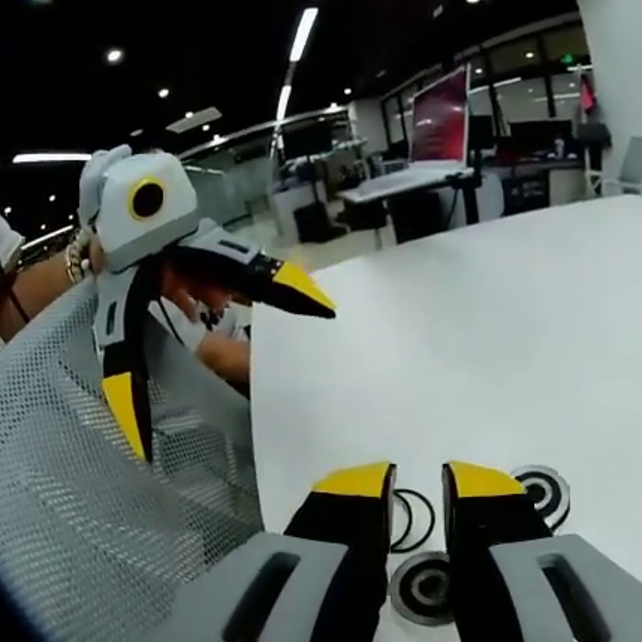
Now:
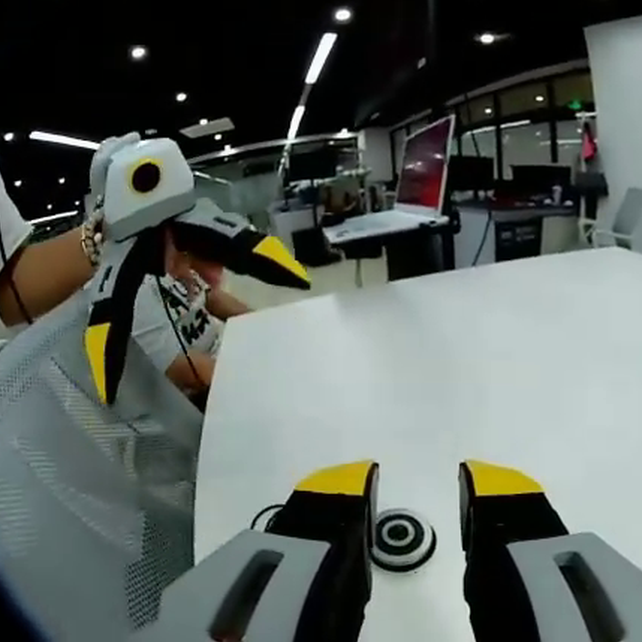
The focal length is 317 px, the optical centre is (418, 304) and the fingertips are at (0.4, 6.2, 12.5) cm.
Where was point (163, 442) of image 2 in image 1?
[205, 434]
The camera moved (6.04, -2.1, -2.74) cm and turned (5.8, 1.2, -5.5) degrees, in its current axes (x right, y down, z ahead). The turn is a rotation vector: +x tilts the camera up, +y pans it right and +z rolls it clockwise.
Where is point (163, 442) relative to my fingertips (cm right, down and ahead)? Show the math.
Match in image 1: (205, 434)
Lens distortion: too large to triangulate
Depth ≈ 20.4 cm
Right of the camera ≈ -23.8 cm
Down from the camera ≈ 12.9 cm
From the fingertips = (right, down, depth) - fingertips = (-23.8, 12.9, 20.4) - (0.4, 6.2, 12.5) = (-24.2, 6.7, 7.9) cm
Between the fingers? no
